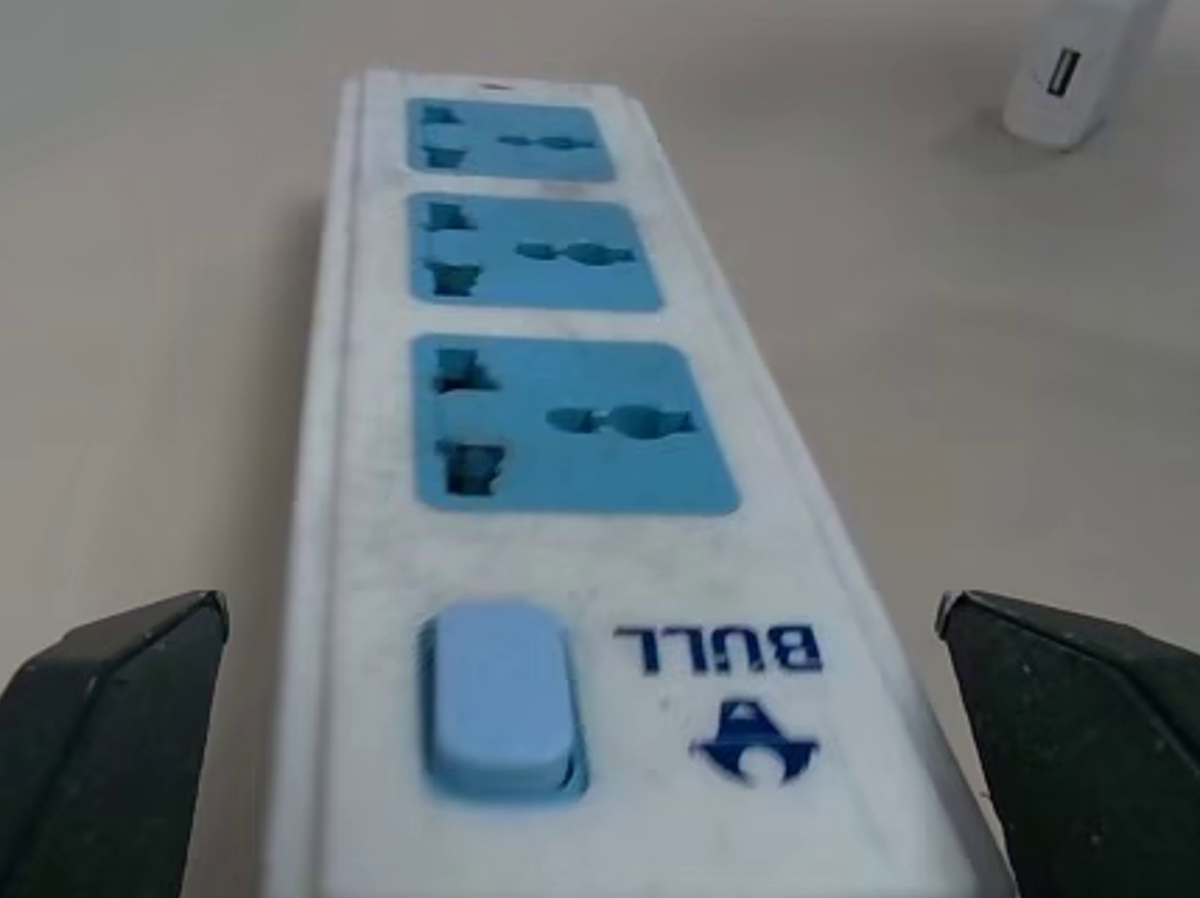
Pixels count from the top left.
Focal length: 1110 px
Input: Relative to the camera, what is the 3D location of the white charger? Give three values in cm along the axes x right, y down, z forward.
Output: [15.1, -12.6, 26.8]
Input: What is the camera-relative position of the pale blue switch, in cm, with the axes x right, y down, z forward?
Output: [0.2, 1.4, 8.4]
